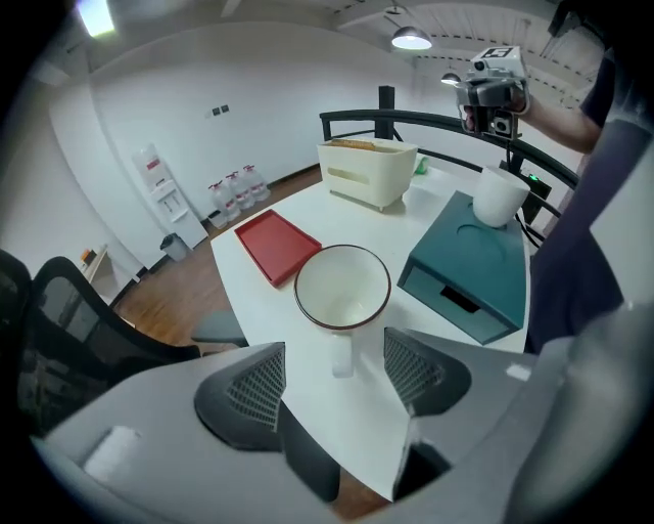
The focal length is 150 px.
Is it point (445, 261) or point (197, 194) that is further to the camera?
point (197, 194)

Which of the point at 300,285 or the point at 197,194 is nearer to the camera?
the point at 300,285

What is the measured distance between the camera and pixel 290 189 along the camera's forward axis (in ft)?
7.459

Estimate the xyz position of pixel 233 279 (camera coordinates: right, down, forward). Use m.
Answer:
(-0.177, 0.040, 0.251)

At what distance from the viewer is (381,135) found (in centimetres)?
164.2

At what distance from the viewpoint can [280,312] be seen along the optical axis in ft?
0.674

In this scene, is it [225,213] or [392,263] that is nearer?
[392,263]

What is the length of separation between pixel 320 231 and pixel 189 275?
6.047 ft

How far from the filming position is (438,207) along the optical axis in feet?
1.112

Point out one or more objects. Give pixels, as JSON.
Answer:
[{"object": "cup", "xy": [342, 287]}]

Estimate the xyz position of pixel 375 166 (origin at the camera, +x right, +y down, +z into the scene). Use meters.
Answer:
(0.081, -0.170, 0.256)

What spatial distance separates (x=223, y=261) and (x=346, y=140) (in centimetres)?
36.4

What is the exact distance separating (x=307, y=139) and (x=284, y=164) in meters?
0.592

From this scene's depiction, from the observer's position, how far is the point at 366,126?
2526 millimetres

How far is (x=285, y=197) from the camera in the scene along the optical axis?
84.18 inches

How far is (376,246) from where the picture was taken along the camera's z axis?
27.1 cm

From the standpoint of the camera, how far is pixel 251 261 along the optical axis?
27.6 centimetres

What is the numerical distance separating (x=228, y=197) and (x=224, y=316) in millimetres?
2018
